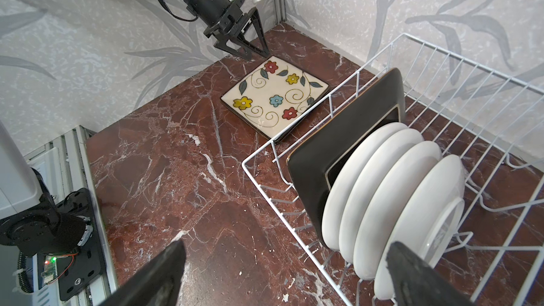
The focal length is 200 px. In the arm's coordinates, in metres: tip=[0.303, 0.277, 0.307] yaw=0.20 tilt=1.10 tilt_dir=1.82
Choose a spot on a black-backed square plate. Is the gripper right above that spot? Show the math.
Black-backed square plate: pixel (346, 126)
Spot straight below the gripper: (301, 280)
Error right in the image ≈ 0.066 m
Error up in the image ≈ 0.131 m
Image right, in the arm's axes = (cos(yaw), sin(yaw)) = (cos(0.20), sin(0.20)) = (0.980, 0.199)
Image up, in the arm's axes = (-sin(yaw), cos(yaw)) = (-0.199, 0.980)
Move = error right * image right + error up * image up = 0.066 * (0.980, 0.199) + 0.131 * (-0.199, 0.980) = (0.039, 0.142) m
Goal = tip + move = (0.303, 0.277) + (0.039, 0.142) = (0.342, 0.419) m
Length of the move = sqrt(0.039^2 + 0.142^2) = 0.147 m
Lined up (within 0.02 m)? 0.147 >= 0.02, so no
